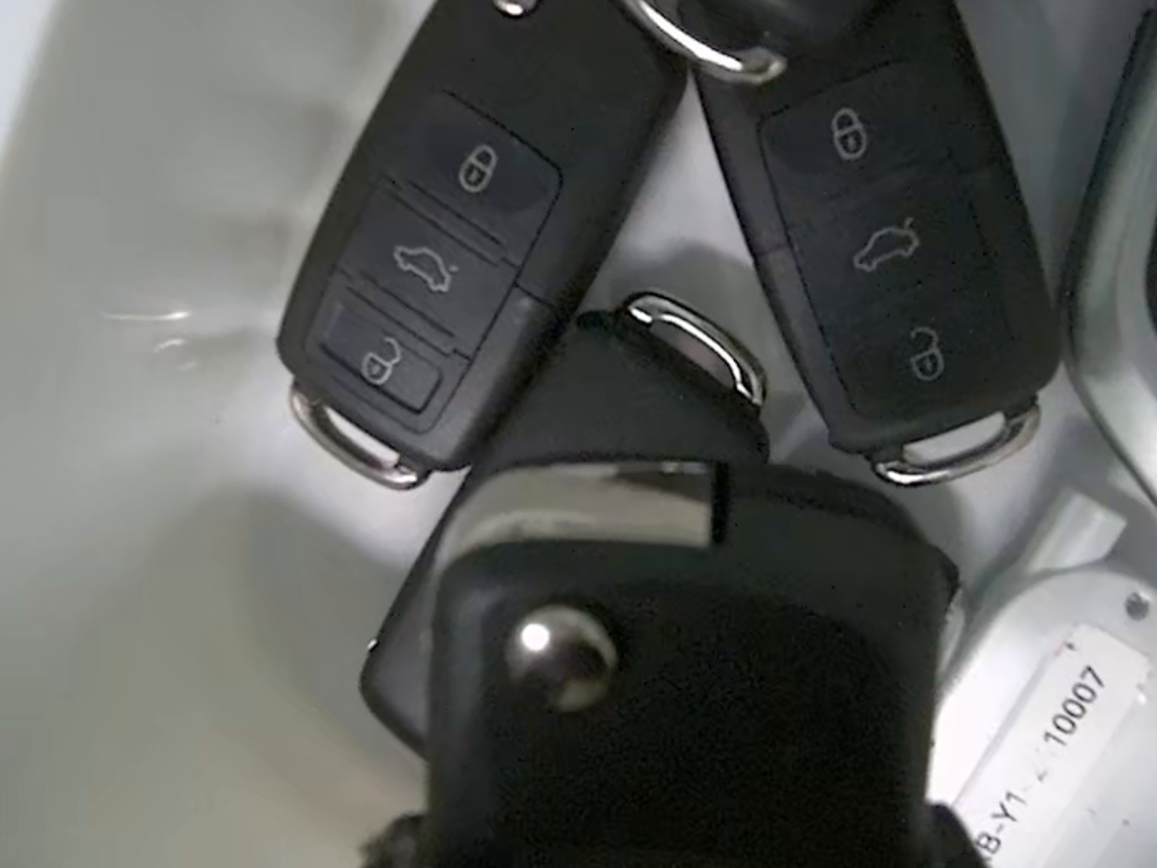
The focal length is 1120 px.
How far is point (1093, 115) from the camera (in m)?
0.15
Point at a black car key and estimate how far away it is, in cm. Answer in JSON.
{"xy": [482, 199], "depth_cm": 14.5}
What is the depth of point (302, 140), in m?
0.16
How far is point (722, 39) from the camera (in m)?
0.14
